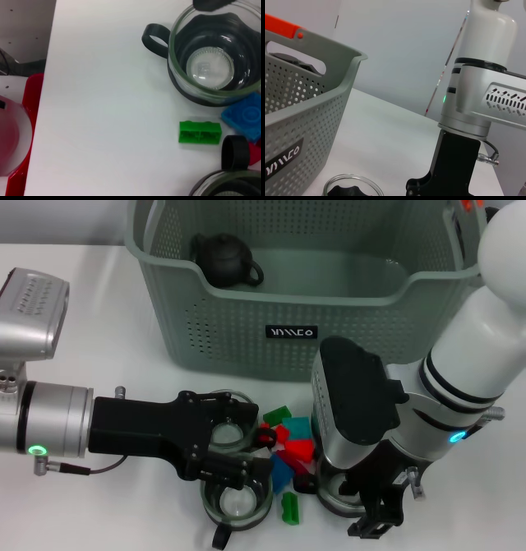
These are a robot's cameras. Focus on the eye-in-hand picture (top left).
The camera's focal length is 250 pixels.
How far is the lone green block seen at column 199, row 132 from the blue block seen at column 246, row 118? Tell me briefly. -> Somewhere around 38 mm.
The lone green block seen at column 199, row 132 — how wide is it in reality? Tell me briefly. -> 18 mm
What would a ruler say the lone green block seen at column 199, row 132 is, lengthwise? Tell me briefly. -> 32 mm, roughly.
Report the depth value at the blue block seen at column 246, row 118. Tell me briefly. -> Somewhere near 196 mm.
